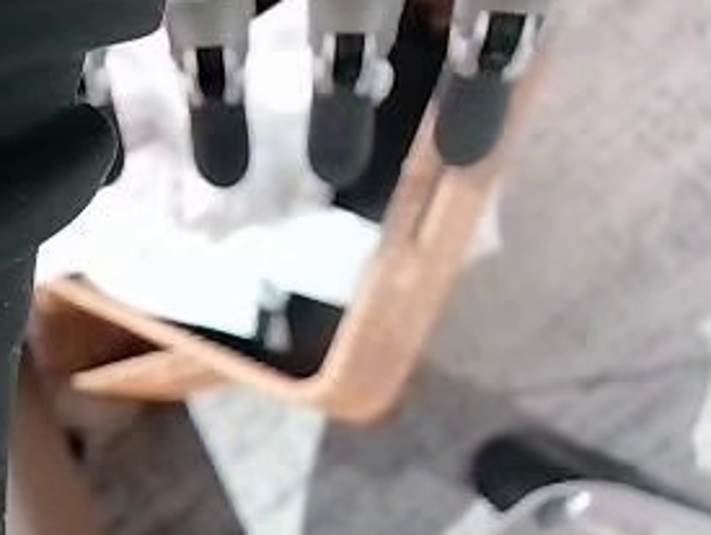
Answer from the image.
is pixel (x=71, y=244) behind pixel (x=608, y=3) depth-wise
no

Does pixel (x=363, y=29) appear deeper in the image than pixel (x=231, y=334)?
no

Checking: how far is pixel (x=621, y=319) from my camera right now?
60.3 cm

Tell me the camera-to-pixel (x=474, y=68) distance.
17.3 cm

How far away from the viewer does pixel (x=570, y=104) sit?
64.6 cm

